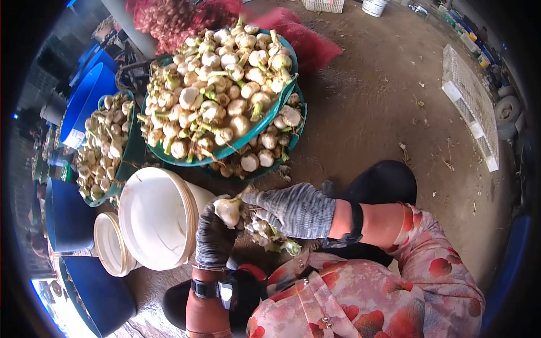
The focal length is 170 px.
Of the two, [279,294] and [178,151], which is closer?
[279,294]

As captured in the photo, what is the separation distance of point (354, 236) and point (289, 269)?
204mm

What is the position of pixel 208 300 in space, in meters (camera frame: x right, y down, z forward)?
(-0.121, 0.246, 0.247)

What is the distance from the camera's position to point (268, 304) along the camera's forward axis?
23.8 centimetres

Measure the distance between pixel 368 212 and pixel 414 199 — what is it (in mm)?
178

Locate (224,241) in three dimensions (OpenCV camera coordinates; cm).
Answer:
(-9.3, 13.7, 31.4)

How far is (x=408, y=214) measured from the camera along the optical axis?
235 millimetres

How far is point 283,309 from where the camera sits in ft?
0.704

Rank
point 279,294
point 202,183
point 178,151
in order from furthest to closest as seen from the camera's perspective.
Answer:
point 202,183 > point 178,151 > point 279,294

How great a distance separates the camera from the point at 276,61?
0.386 metres

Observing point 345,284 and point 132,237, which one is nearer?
point 345,284

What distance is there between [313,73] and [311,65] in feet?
0.160

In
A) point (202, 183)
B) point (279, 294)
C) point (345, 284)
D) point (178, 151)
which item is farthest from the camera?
point (202, 183)

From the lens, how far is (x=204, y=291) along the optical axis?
0.248 meters

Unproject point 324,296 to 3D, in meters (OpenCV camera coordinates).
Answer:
(0.080, 0.189, 0.206)

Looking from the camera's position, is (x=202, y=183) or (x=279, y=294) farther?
(x=202, y=183)

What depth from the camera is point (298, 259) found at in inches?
15.03

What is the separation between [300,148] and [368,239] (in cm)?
57.5

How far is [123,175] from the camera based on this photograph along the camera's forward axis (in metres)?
0.442

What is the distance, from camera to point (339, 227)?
0.248 meters

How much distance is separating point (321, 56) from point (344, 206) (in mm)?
819

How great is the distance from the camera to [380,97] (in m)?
0.798

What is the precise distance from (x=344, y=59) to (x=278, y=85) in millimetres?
797
